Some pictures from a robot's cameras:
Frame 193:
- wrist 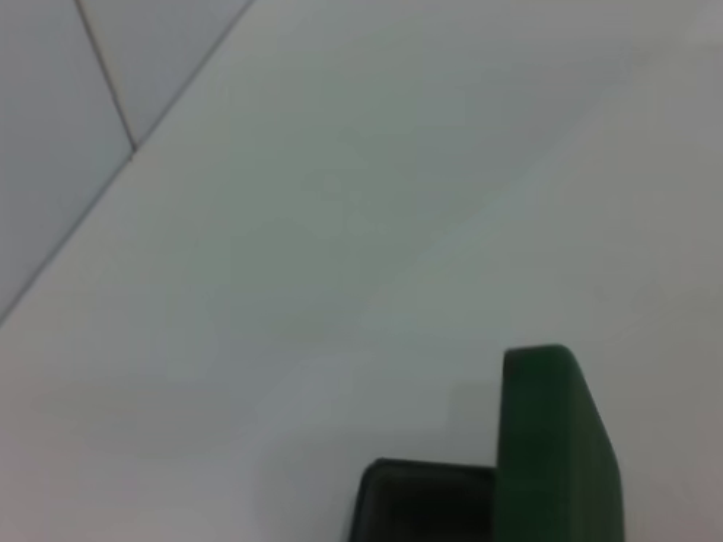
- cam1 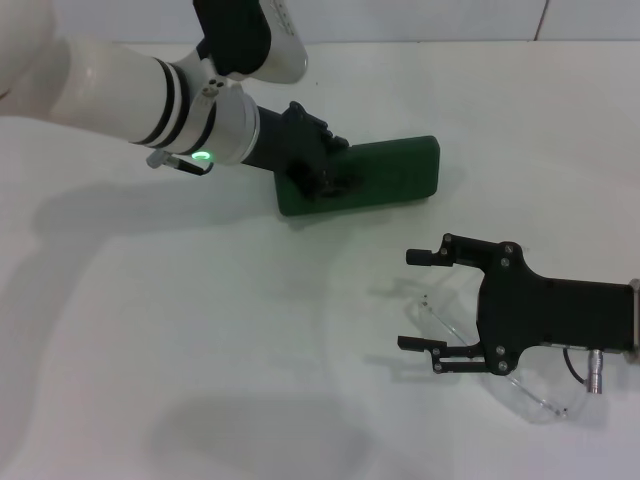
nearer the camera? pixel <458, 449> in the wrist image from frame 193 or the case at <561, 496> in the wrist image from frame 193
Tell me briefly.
The case at <561, 496> in the wrist image from frame 193 is in front.
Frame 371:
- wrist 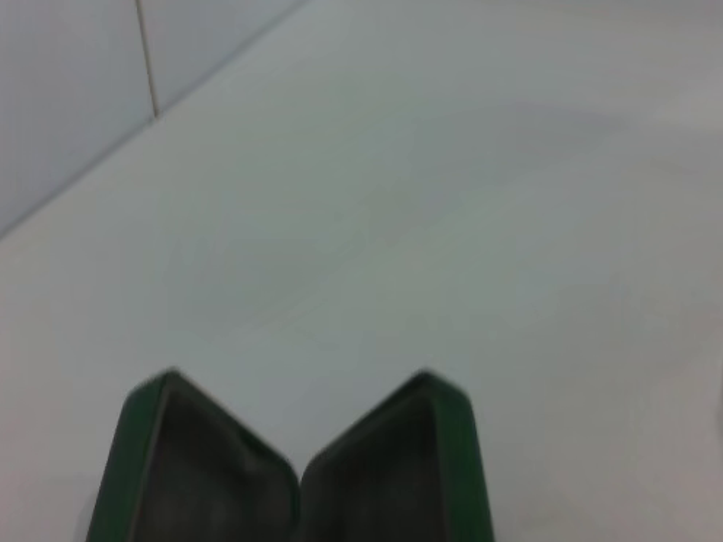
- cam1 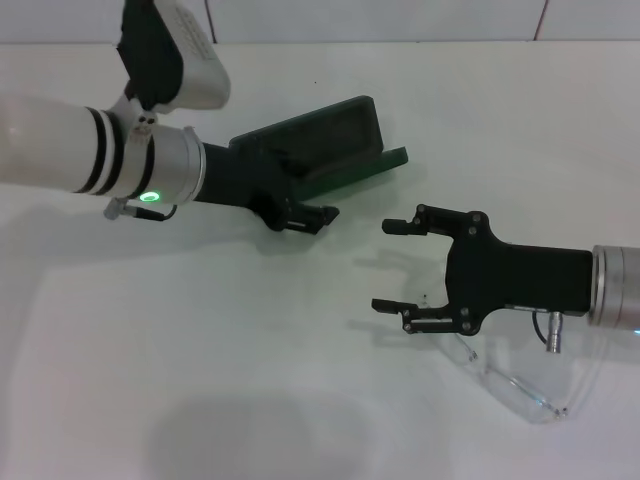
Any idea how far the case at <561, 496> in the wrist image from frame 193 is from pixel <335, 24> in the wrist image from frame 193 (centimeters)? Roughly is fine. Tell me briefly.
Straight line: 37 cm.
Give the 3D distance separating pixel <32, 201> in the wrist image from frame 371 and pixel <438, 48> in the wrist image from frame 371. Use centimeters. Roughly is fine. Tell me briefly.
roughly 27 cm
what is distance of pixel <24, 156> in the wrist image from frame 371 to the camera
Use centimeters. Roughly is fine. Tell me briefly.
39 cm or so.
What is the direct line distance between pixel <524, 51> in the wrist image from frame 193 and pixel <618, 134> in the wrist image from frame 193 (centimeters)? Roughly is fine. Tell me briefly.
They're about 8 cm apart.
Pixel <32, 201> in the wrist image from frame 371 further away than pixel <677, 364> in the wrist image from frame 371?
Yep.
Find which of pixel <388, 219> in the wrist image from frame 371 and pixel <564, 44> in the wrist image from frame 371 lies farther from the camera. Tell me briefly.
Pixel <564, 44> in the wrist image from frame 371 is the farther one.
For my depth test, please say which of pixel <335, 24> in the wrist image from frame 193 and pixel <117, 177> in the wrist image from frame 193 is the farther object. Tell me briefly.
Pixel <335, 24> in the wrist image from frame 193 is farther.
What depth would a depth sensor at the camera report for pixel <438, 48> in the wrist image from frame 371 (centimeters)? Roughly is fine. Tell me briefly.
That's 56 cm.
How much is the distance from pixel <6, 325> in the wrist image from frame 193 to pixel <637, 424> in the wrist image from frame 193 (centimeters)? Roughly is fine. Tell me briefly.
It's about 25 cm.
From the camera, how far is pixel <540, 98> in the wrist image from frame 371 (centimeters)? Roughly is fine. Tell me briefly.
It's about 51 cm away.
